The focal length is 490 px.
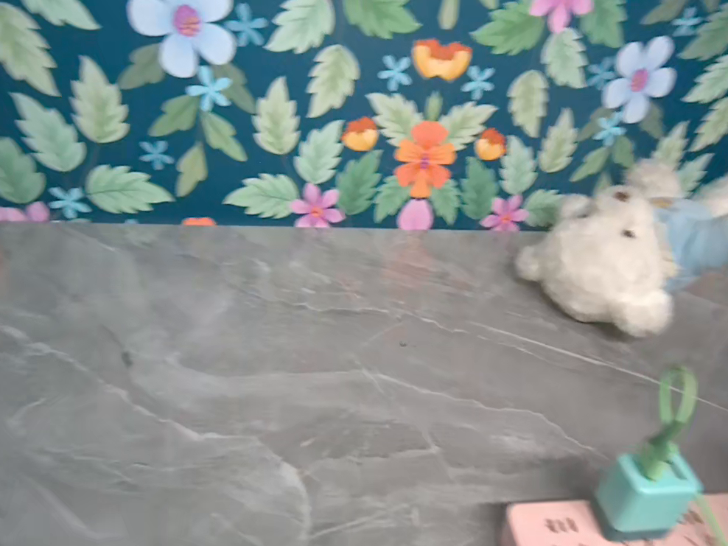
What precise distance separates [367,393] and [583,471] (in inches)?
6.50

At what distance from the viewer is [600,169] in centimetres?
63.5

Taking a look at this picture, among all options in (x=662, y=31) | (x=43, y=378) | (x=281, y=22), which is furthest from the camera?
(x=662, y=31)

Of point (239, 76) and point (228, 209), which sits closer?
point (239, 76)

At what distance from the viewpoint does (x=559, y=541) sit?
0.257m

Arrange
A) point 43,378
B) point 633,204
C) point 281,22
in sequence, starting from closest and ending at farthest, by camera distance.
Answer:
point 43,378 < point 633,204 < point 281,22

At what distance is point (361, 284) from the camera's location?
0.493 metres

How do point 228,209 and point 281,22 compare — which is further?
point 228,209

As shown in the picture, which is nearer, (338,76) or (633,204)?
(633,204)

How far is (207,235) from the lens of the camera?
0.538 metres

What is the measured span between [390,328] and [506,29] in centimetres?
33.0

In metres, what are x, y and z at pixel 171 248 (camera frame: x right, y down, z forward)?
(-0.187, -0.020, 0.508)

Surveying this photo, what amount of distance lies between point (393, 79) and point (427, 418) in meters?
0.347

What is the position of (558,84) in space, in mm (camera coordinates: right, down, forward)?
(225, -201, 574)

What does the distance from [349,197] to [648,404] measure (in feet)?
1.238

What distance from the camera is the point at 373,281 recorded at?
498 mm

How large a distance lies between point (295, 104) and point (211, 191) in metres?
0.128

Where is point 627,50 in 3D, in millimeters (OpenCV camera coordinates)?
(302, -236, 565)

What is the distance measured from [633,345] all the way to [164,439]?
0.413 metres

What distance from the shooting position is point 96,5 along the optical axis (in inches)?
18.73

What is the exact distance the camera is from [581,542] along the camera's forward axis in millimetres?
258

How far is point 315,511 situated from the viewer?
0.945ft

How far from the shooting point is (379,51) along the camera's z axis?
52.9 centimetres
